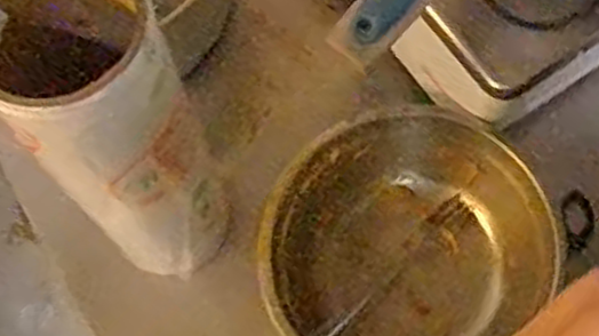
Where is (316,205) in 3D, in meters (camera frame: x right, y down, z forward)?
(0.013, 0.027, 0.640)

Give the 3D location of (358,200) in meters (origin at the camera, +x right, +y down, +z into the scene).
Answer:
(0.046, 0.025, 0.650)

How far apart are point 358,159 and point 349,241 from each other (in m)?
0.066

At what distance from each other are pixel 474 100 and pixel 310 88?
0.155 m

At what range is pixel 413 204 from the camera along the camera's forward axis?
0.660 meters

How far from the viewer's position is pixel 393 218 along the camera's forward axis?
0.661m

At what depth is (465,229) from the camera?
0.668 m

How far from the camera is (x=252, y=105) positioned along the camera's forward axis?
0.725 m

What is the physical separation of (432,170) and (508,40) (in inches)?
4.61

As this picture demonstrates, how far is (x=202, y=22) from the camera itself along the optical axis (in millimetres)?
693

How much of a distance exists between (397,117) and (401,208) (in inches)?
2.93

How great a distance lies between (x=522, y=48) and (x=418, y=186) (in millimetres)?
134

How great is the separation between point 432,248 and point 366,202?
68 mm

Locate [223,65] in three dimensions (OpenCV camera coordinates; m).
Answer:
(-0.063, -0.086, 0.713)

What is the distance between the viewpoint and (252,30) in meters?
0.709

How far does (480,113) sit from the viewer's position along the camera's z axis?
25.19 inches

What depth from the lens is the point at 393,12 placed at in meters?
0.457

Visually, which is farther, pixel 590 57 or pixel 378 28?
pixel 590 57

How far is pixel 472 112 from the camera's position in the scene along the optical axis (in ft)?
2.106

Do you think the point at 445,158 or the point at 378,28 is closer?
the point at 378,28

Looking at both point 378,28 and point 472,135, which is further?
point 472,135
